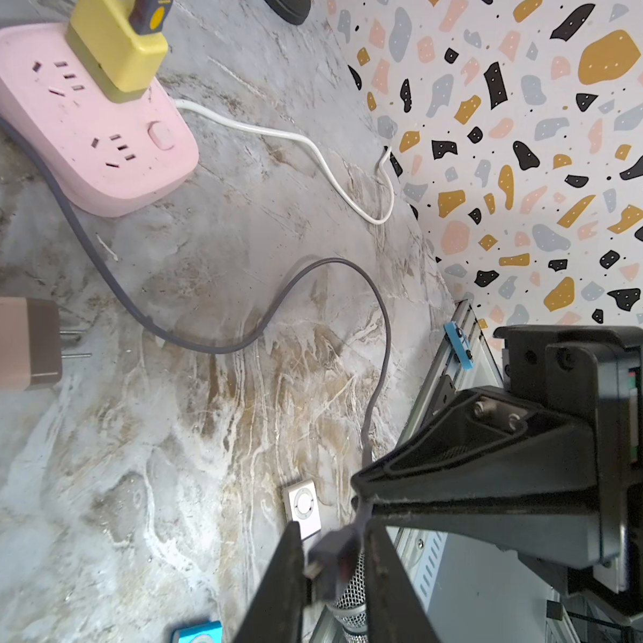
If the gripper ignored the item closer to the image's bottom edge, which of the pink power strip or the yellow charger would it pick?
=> the yellow charger
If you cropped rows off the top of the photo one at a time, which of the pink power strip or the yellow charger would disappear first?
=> the yellow charger
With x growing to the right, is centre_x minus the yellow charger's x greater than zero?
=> yes
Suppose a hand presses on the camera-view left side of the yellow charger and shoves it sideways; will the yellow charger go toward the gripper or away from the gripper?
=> toward the gripper
